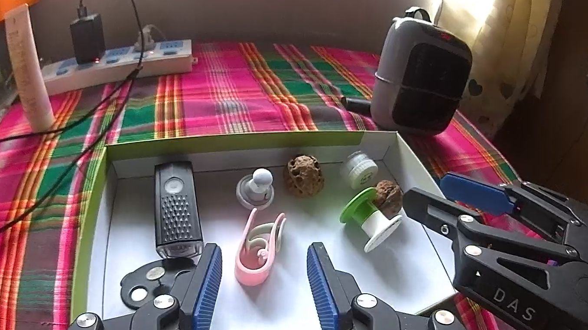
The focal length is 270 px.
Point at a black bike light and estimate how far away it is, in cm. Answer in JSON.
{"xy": [177, 211], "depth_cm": 15.0}
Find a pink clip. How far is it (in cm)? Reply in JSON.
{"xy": [258, 254], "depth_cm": 15.0}
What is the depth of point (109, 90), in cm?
28.4
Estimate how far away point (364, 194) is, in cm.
16.3
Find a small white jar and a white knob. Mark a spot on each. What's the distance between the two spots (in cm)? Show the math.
Small white jar: at (358, 170), depth ≈ 19.1 cm
White knob: at (258, 186), depth ≈ 16.5 cm
Gap in the image plane ≈ 7.6 cm
Depth gap = 19.1 - 16.5 = 2.6 cm
Straight-line distance = sqrt(gap in the image plane^2 + depth gap^2) = sqrt(7.6^2 + 2.6^2) = 8.0 cm
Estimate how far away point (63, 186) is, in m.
0.177
